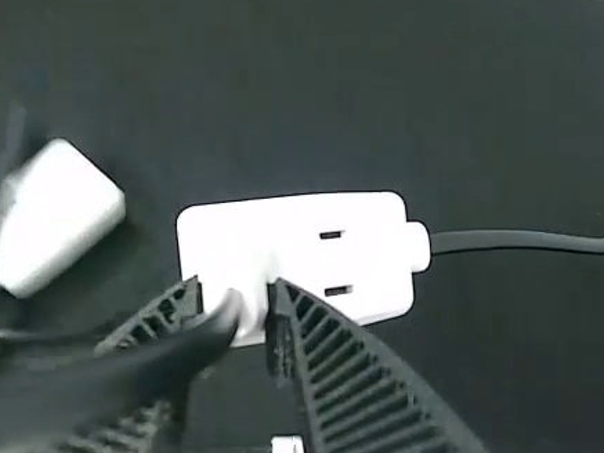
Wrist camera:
Query: Tell me how far into the scene the surface at x=510, y=256 sits, measured from the camera.
Result: 23.9 cm
Query: How far away does the surface at x=295, y=43 sit from the point where this was shot?
Result: 27.0 cm
Query: How much distance separates the camera from the surface at x=174, y=247?
Result: 22.2 cm
Query: The surface at x=172, y=412 vs the surface at x=539, y=100: is the first one nearer the camera? True or false?
Result: True
